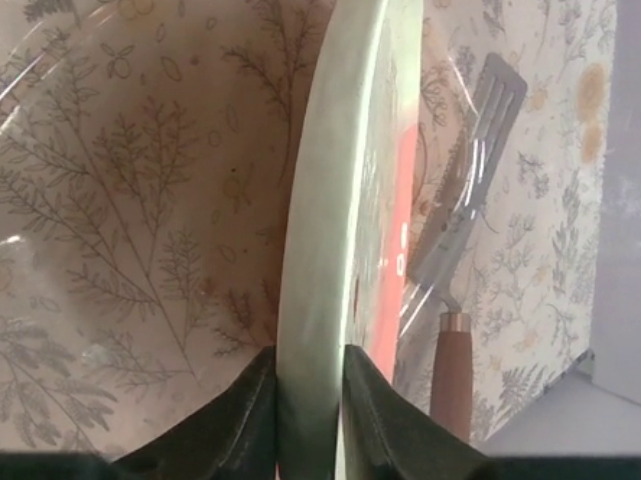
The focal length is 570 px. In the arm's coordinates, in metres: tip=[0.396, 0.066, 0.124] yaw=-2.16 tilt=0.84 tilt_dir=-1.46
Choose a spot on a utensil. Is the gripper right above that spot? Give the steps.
Utensil: at (500, 88)
Going straight down, the gripper lands at: (139, 255)
Offset right in the image ≈ 0.228 m
Offset up in the image ≈ 0.058 m
Image right, in the arm's axes = (cos(yaw), sin(yaw)) = (cos(-2.16), sin(-2.16)) = (-0.556, -0.831)
Image up, in the arm's axes = (-sin(yaw), cos(yaw)) = (0.831, -0.556)
Move = offset right × image right + offset up × image up = 0.228 × (-0.556, -0.831) + 0.058 × (0.831, -0.556) = (-0.079, -0.222) m
Goal = tip + move = (0.396, 0.066) + (-0.079, -0.222) = (0.317, -0.156) m
Length of the move = √((-0.079)² + (-0.222)²) = 0.236 m
Lined up (within 0.02 m)? 0.236 ≥ 0.02, so no
